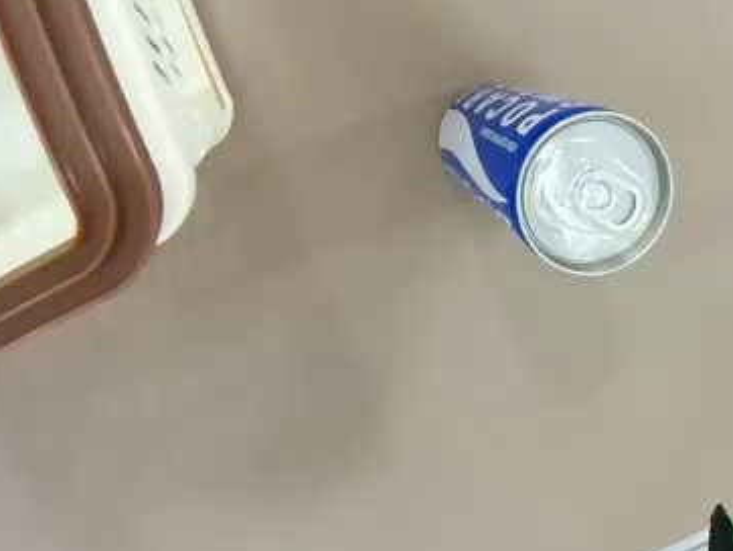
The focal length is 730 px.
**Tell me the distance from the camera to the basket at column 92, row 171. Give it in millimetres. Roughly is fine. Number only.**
130

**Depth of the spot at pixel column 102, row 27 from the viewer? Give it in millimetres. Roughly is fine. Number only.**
127

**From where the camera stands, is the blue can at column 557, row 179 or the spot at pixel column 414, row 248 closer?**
blue can at column 557, row 179

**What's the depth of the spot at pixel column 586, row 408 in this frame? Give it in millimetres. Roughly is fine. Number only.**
393

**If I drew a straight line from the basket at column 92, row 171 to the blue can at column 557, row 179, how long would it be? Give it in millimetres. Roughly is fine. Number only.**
138

